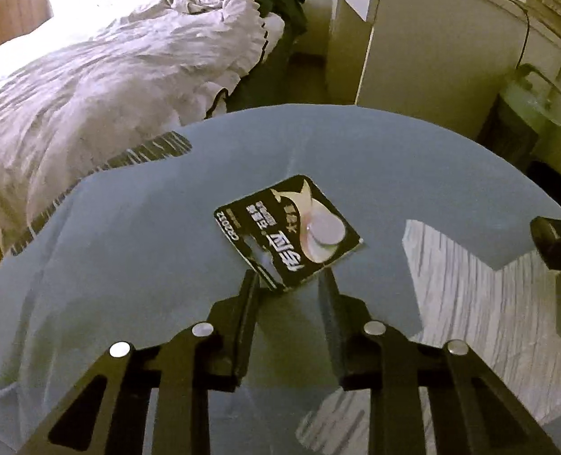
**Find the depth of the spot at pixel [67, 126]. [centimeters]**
The spot at pixel [67, 126] is at a depth of 27 centimeters.

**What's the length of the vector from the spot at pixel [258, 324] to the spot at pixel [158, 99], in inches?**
The vector from the spot at pixel [258, 324] to the spot at pixel [158, 99] has a length of 14 inches.

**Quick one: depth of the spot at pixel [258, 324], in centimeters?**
The z-distance from the camera to the spot at pixel [258, 324] is 12 centimeters.

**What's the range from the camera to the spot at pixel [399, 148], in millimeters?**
The spot at pixel [399, 148] is at a depth of 200 millimeters.

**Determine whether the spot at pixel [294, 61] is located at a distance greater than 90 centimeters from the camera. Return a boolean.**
true

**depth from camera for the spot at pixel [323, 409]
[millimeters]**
From where the picture was taken, the spot at pixel [323, 409] is about 98 millimeters away.

